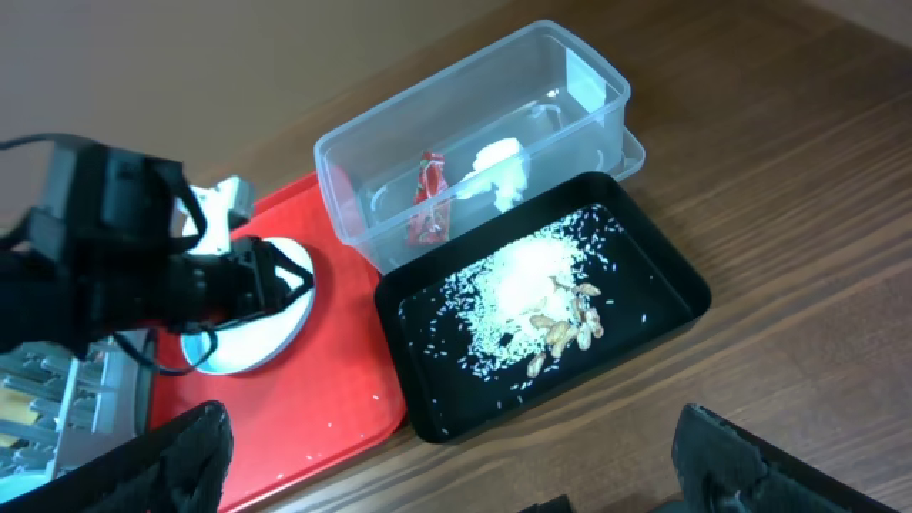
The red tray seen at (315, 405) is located 41 centimeters from the end effector's fingertips.
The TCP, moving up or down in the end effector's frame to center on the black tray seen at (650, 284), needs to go 13 centimeters down.
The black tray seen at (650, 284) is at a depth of 42 centimeters.
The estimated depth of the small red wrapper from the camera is 45 centimeters.
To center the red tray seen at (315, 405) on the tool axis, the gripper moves 14 centimeters left and 26 centimeters down.
